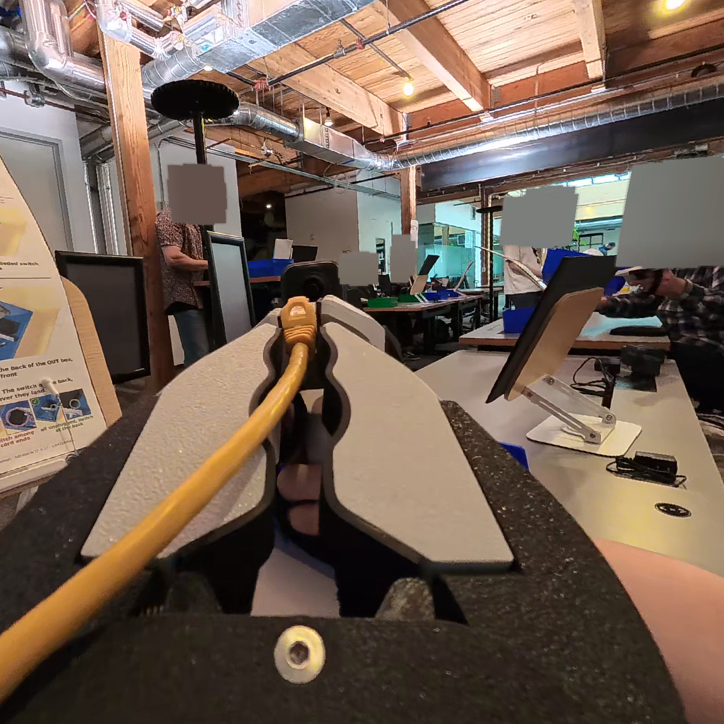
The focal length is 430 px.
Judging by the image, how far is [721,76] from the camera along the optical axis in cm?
476.7

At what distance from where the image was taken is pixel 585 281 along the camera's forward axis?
0.896 metres

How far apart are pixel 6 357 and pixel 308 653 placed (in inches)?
19.81

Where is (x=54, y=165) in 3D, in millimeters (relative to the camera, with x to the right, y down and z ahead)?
(-2823, -1805, 3522)

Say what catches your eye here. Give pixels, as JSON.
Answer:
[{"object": "yellow ethernet cord", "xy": [203, 489]}, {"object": "table", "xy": [567, 496]}]

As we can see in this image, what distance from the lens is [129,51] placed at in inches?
105.63

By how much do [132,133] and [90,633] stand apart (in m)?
3.529

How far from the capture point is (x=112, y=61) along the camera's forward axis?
2628 millimetres

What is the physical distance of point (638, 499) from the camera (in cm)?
64.3

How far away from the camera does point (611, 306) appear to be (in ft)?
7.633

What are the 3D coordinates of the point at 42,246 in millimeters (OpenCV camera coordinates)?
(-386, -139, 463)

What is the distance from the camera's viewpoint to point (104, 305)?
36.70 inches

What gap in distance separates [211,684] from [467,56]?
629.9 centimetres

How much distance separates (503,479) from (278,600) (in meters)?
0.417

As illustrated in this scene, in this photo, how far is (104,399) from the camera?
47.0 cm
